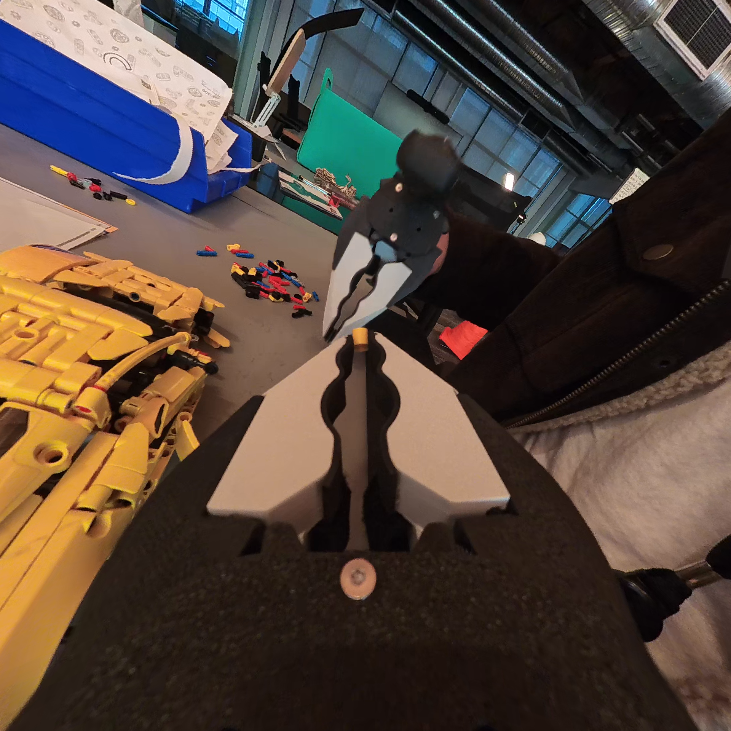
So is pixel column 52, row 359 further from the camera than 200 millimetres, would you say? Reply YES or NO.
NO
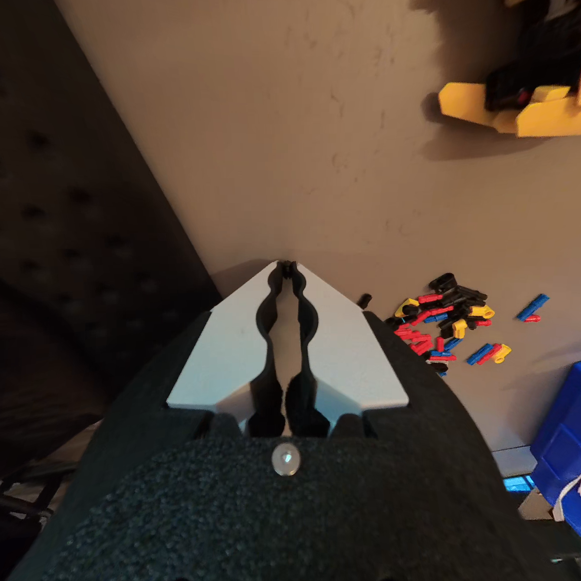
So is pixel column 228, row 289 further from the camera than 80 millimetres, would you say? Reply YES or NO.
YES
